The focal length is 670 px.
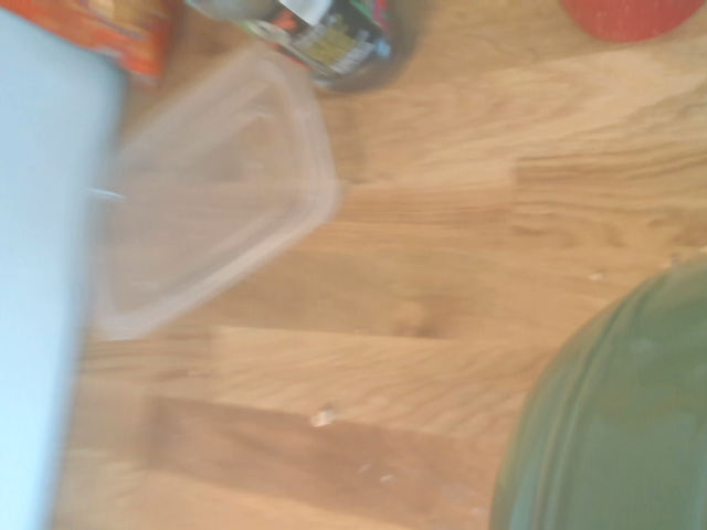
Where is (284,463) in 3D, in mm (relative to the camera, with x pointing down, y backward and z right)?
(121, -399, -42)

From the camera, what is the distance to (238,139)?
46.4cm

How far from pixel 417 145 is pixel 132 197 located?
0.794 ft

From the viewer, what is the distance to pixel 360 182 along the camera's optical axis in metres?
0.41

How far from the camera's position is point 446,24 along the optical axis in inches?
15.38

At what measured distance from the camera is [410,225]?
0.38 meters

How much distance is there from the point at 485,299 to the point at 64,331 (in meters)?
0.34

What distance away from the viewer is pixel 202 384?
1.453 feet

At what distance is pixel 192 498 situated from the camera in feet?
1.41

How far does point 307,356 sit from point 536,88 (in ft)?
0.65

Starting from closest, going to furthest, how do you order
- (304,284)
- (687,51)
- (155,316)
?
(687,51)
(304,284)
(155,316)

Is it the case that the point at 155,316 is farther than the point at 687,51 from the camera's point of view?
Yes

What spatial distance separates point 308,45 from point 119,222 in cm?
24.2

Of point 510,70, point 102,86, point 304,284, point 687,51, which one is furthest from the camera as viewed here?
point 102,86

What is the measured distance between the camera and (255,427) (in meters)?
0.41

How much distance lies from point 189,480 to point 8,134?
0.28 metres

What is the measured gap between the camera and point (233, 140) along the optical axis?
46.6cm

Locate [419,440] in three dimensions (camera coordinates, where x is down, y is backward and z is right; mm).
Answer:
(97, -359, 34)

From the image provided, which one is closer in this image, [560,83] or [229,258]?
[560,83]

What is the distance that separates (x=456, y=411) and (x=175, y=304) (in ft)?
0.70

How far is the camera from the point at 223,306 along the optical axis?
446 mm

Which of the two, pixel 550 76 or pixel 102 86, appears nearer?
pixel 550 76

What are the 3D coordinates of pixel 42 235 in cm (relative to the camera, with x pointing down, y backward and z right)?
(-1.8, -50.9, -23.6)
